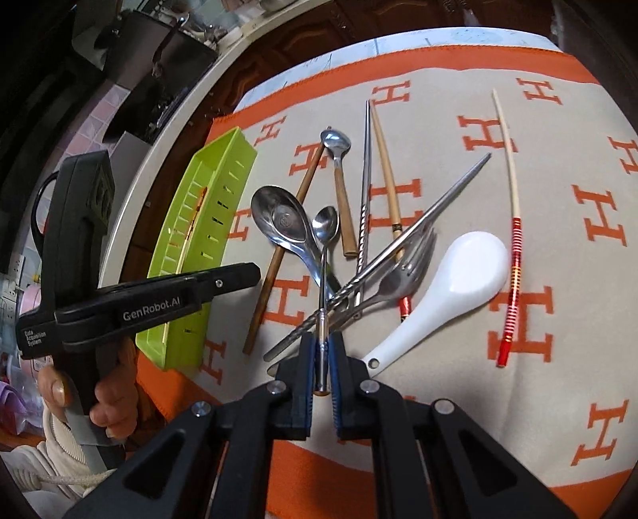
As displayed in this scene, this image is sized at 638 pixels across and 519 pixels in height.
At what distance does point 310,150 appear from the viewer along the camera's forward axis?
0.777 ft

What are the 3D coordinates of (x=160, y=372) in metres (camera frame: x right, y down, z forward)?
(-0.234, 0.142, 0.281)

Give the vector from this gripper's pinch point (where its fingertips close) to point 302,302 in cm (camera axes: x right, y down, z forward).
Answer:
(-1.5, -1.5, 5.7)

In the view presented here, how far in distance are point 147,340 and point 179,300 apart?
241 mm

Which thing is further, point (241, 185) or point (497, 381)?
point (241, 185)

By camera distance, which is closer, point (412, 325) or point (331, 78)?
point (412, 325)

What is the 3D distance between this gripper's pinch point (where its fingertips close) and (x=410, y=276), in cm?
6.6

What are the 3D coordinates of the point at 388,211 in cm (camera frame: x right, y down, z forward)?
(5.0, -4.7, 17.0)

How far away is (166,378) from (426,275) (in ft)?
1.10

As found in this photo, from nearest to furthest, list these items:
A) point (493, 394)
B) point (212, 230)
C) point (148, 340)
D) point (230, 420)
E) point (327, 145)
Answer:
point (230, 420)
point (493, 394)
point (327, 145)
point (212, 230)
point (148, 340)

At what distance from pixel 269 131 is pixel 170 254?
223 mm

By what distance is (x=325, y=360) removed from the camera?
0.11 metres

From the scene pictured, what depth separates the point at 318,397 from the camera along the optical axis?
0.512 ft

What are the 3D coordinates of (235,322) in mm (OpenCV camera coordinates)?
(-81, 45, 220)

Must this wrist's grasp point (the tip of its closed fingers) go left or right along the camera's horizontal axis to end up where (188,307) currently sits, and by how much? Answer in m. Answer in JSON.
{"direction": "left", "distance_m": 0.069}

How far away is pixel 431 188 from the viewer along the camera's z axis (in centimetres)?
15.6

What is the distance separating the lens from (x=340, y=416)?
69 mm

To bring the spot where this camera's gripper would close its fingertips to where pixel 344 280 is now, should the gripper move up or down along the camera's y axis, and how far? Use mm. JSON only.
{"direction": "up", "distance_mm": 33}

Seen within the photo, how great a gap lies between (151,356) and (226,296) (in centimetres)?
12.1

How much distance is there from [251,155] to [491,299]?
0.31 m

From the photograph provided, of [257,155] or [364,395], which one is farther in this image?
[257,155]

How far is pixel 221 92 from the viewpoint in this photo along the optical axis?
0.53 m

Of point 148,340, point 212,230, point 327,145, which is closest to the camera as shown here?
point 327,145

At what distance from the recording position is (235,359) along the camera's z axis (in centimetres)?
20.7

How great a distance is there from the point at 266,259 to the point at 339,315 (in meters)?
0.10

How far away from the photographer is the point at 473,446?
1.90 inches

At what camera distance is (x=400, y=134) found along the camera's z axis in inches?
7.20
